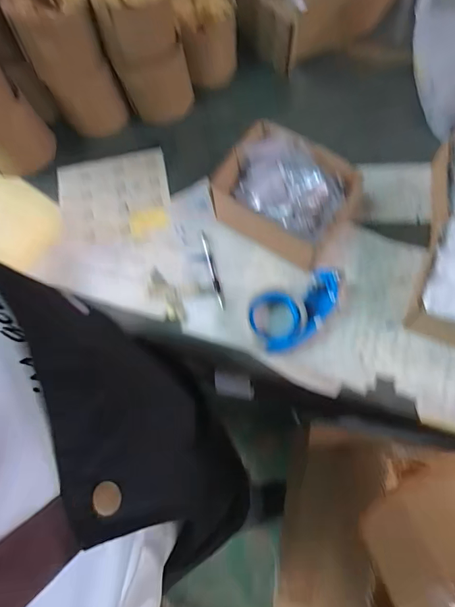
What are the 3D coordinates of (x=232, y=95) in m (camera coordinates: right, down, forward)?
(0.010, -0.370, 0.696)

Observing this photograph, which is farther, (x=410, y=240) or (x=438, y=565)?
(x=410, y=240)

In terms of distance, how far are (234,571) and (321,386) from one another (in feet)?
3.120

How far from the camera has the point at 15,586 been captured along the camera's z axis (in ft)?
0.500

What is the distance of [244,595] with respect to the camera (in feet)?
3.717

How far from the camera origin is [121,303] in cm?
62.3

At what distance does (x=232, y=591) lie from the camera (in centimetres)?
114.5

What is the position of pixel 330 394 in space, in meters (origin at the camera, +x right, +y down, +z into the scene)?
(0.145, 0.127, 0.534)

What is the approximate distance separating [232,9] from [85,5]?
10.22 inches

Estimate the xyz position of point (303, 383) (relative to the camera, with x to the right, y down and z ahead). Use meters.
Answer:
(0.110, 0.113, 0.546)

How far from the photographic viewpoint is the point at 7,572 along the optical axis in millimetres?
154

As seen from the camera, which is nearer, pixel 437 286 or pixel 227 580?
pixel 437 286

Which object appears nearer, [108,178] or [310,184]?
[310,184]

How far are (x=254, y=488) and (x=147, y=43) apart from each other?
1.123 meters

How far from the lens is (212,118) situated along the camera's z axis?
0.704 meters

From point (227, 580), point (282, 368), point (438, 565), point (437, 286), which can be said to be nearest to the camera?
point (438, 565)

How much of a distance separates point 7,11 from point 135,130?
231 mm

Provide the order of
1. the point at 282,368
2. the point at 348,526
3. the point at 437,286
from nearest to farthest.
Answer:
the point at 437,286
the point at 282,368
the point at 348,526

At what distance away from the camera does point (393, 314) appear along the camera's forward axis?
22.44 inches

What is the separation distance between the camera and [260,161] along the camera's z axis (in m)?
0.578

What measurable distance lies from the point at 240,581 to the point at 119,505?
3.984 feet

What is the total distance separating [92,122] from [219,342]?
45.4cm

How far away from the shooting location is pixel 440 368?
0.528 meters
